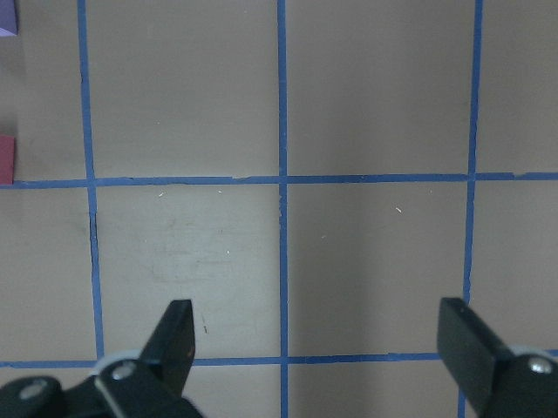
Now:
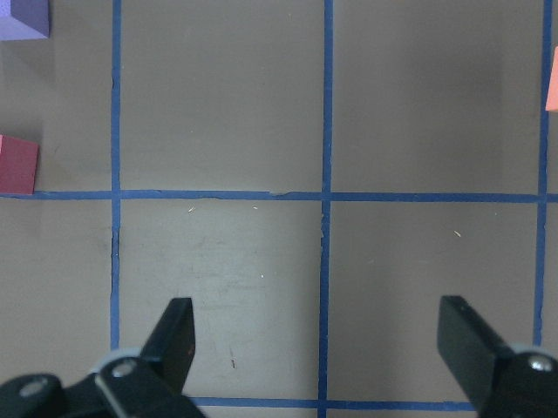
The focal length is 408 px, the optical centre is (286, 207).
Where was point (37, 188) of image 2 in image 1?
[16, 178]
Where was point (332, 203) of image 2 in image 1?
[288, 185]
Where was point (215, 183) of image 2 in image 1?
[182, 170]
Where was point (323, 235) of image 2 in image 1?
[281, 214]
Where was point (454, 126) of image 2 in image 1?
[395, 114]
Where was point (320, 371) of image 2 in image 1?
[282, 332]
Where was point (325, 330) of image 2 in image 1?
[285, 297]
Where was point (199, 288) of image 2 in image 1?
[171, 264]
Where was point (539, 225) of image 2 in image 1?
[468, 200]
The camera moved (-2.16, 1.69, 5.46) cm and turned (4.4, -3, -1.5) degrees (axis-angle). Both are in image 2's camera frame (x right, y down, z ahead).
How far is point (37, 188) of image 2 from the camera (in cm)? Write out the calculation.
Same point in image 1: (16, 178)
Lens distortion: small
Corrected for the turn = (16, 178) rotated by (-4.4, 3, 1.5) degrees = (47, 203)
Disparity in y = 203 - 188 = 15 px
Pixels from centre = 203 - 207 = -4 px
Depth = (focal length * move down - pixels from centre * move ahead) / disparity = (408 * 1.69 - (-4) * 5.46) / 15 = (689.52 - (-21.84)) / 15 = 711.36 / 15 = 47.4 cm
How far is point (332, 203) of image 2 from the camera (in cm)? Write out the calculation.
Same point in image 1: (288, 185)
Lens distortion: small
Corrected for the turn = (288, 185) rotated by (-4.4, 3, 1.5) degrees = (310, 217)
Disparity in x = 310 - 332 = -22 px
Pixels from centre = 310 - 286 = 24 px
Depth = (focal length * move right - pixels from centre * move ahead) / disparity = (408 * (-2.16) - 24 * 5.46) / (-22) = (-881.28 - 131.04) / (-22) = -1012.32 / (-22) = 46.0 cm
